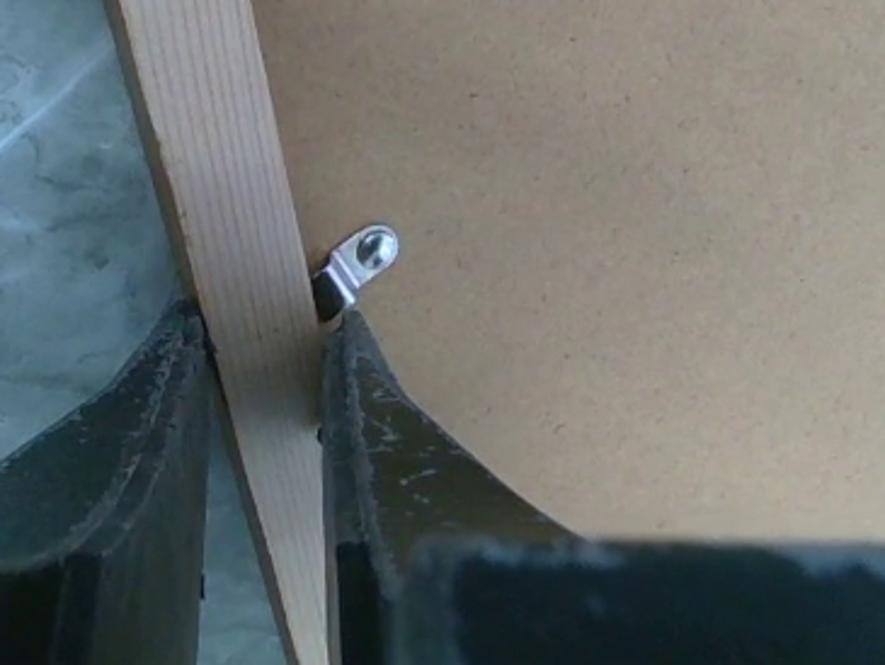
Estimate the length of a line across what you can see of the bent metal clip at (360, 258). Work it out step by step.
Physical size: about 1.6 cm
Endpoints: (315, 307), (390, 227)
Size in pixels = sqrt((390 - 315)^2 + (307 - 227)^2) = 110 px
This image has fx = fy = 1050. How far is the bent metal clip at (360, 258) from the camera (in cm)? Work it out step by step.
Depth = focal length * physical size / size in pixels = 1050 * 1.6 / 110 = 15.3 cm
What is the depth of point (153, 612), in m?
0.079
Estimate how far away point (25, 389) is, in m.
0.154
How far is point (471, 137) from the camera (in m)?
0.157
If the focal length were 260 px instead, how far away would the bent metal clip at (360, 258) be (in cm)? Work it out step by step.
Depth = focal length * physical size / size in pixels = 260 * 1.6 / 110 = 3.8 cm
